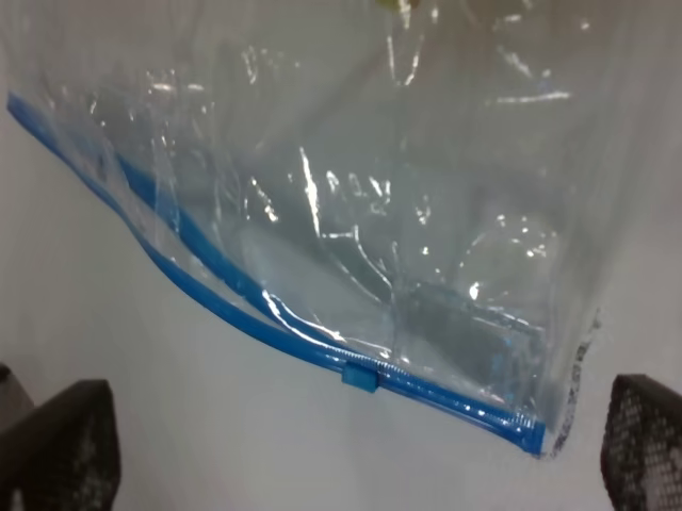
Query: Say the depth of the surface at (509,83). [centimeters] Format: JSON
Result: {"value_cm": 17.3}
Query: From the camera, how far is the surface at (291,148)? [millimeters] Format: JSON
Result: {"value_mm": 234}
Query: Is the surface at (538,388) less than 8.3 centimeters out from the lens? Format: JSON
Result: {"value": false}
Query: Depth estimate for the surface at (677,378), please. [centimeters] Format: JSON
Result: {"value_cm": 15.1}
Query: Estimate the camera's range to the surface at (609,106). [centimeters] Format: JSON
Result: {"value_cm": 15.7}
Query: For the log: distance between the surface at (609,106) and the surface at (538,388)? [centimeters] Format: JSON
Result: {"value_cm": 7.5}
